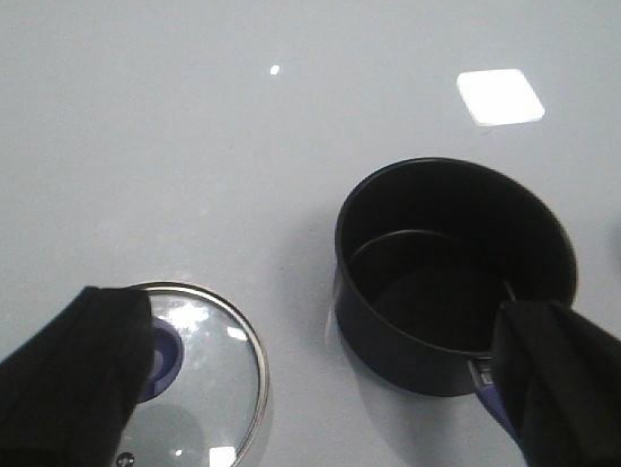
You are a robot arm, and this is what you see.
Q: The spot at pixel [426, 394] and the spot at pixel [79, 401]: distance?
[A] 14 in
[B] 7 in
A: [A] 14 in
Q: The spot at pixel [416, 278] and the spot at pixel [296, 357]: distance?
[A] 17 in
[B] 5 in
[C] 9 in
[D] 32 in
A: [B] 5 in
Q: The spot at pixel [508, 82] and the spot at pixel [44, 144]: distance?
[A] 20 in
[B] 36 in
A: [A] 20 in
